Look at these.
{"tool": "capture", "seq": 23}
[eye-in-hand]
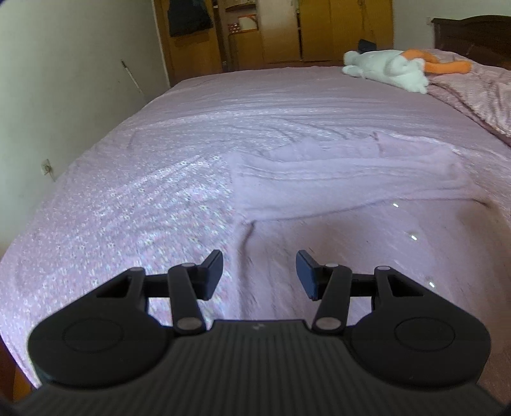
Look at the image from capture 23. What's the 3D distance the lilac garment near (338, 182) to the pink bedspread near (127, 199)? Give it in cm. 37.1 centimeters
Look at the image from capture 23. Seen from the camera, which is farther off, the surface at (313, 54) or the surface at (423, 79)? The surface at (313, 54)
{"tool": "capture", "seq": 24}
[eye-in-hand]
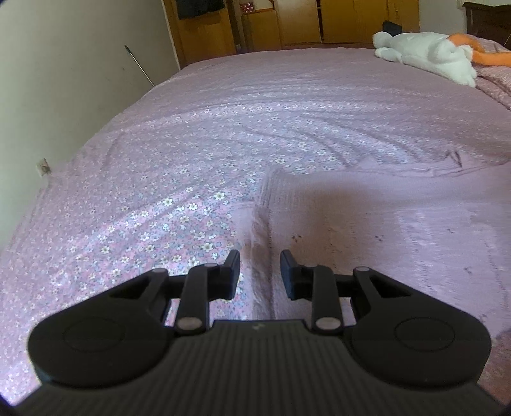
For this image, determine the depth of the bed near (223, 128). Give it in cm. 42.2 centimeters
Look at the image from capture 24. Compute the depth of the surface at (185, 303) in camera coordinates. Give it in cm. 7.0 centimeters
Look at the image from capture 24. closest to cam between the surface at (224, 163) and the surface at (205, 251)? The surface at (205, 251)
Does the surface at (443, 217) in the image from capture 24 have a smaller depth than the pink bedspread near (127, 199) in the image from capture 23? Yes
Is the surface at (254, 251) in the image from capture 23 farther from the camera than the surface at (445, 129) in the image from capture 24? No
